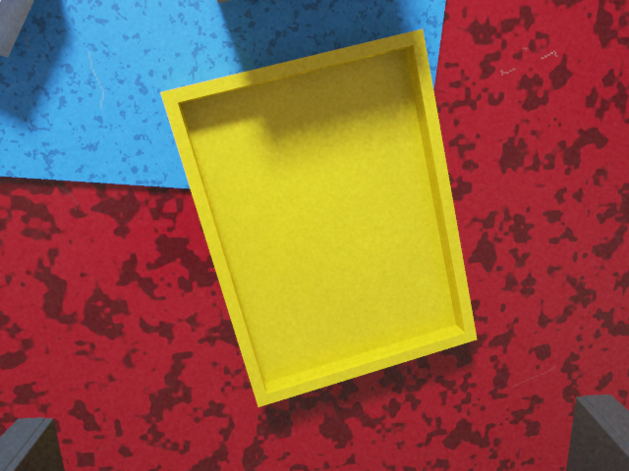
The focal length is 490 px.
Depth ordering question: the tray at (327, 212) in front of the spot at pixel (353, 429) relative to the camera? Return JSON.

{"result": true}

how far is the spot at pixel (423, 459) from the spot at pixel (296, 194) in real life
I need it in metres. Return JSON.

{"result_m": 0.13}

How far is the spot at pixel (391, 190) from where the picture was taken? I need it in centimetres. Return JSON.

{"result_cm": 18}

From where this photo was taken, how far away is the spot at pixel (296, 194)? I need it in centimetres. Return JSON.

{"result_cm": 18}

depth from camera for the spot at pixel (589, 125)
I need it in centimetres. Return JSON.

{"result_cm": 20}

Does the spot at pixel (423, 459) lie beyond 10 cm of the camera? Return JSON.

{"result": true}

